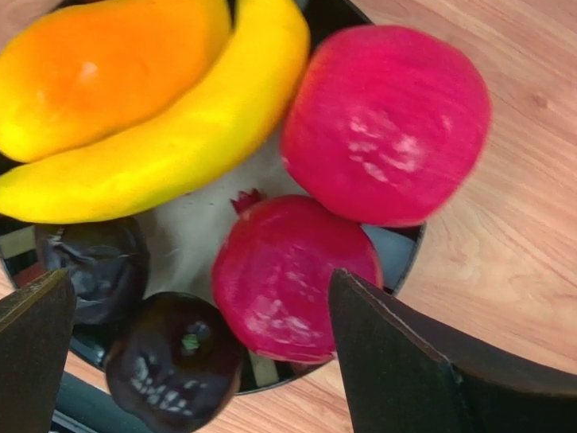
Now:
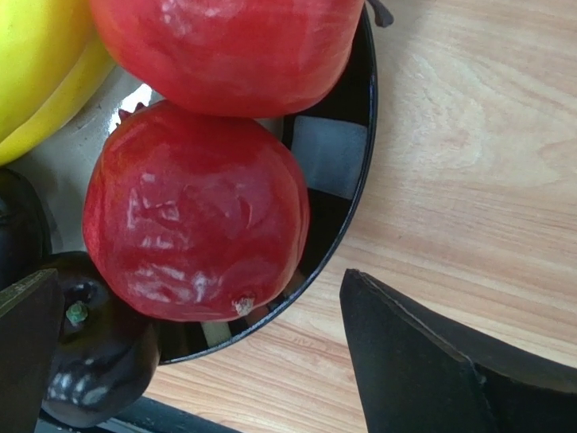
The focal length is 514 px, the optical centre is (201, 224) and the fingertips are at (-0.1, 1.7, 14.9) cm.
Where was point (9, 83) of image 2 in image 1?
[214, 162]
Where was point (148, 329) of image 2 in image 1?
[238, 364]
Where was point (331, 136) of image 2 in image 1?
[389, 243]
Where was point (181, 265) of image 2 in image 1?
[302, 317]
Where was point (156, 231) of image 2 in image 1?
[290, 289]
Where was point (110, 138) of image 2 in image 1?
[252, 214]
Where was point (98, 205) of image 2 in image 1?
[242, 262]
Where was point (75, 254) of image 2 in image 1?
[181, 294]
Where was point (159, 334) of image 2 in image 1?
[242, 371]
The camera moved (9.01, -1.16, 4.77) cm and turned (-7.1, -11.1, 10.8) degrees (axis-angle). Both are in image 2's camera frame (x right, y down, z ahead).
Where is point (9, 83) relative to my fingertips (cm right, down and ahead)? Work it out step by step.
Same point in image 1: (214, 162)
Lens distortion: small
Corrected for the turn = (214, 162) rotated by (7.1, 11.1, -10.8) degrees = (298, 83)
Parallax in x = 298 - 9 = 289 px
Pixels from centre = 298 - 201 = 97 px
Depth = (focal length * move right - pixels from centre * move ahead) / parallax = (514 * 9.01 - 97 * 4.77) / 289 = (4631.14 - 462.69) / 289 = 4168.45 / 289 = 14.4 cm
Right of the camera = (x - centre x) * depth / focal length = (9 - 201) * 14.4 / 514 = -5.4 cm
Down from the camera = (y - centre y) * depth / focal length = (83 - 224) * 14.4 / 514 = -4.0 cm
From the fingertips = (right, down, depth) - fingertips = (-5.4, -4.0, 14.4) - (-0.1, 1.7, 14.9) = (-5.3, -5.7, -0.5) cm
Would closing now pinch that exact spot? no
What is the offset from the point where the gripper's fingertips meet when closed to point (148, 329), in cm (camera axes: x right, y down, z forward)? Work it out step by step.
Same point in image 1: (238, 364)
Lens distortion: small
Corrected for the turn = (238, 364) rotated by (7.1, 11.1, -10.8) degrees = (358, 283)
Parallax in x = 358 - 148 = 210 px
Pixels from centre = 358 - 201 = 157 px
Depth = (focal length * move right - pixels from centre * move ahead) / parallax = (514 * 9.01 - 157 * 4.77) / 210 = (4631.14 - 748.89) / 210 = 3882.25 / 210 = 18.5 cm
Right of the camera = (x - centre x) * depth / focal length = (148 - 201) * 18.5 / 514 = -1.9 cm
Down from the camera = (y - centre y) * depth / focal length = (329 - 224) * 18.5 / 514 = 3.8 cm
From the fingertips = (right, down, depth) - fingertips = (-1.9, 3.8, 18.5) - (-0.1, 1.7, 14.9) = (-1.8, 2.1, 3.6) cm
Would closing now pinch that exact spot? no
